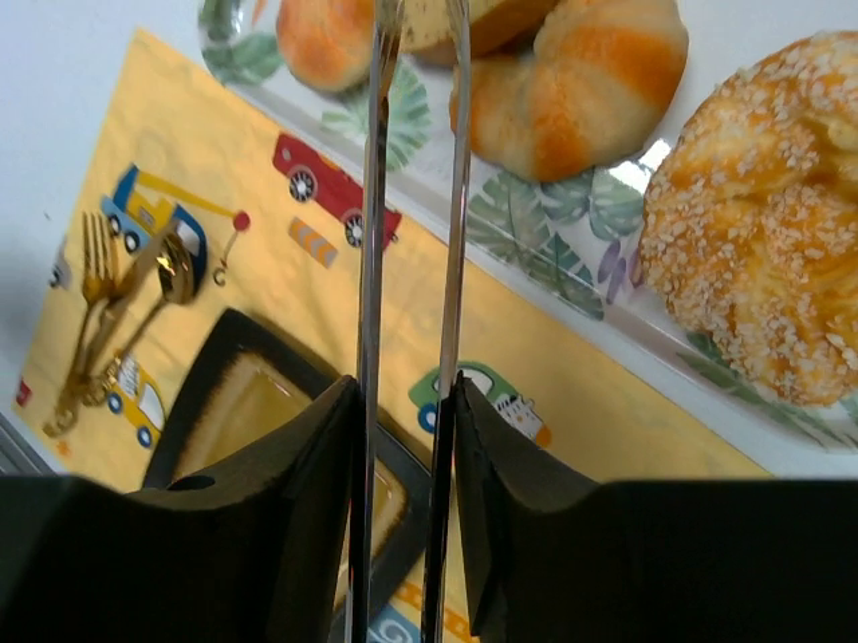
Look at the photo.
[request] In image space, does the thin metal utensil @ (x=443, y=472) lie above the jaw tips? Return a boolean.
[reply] false
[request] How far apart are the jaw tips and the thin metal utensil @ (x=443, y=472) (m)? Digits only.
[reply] 0.026
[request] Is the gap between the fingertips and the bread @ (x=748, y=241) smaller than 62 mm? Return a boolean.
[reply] false
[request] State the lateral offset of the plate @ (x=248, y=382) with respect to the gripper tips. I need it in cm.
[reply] left: 11.9
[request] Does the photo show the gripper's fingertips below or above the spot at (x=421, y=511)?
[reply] above
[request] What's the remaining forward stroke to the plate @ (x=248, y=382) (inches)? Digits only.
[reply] 4.6
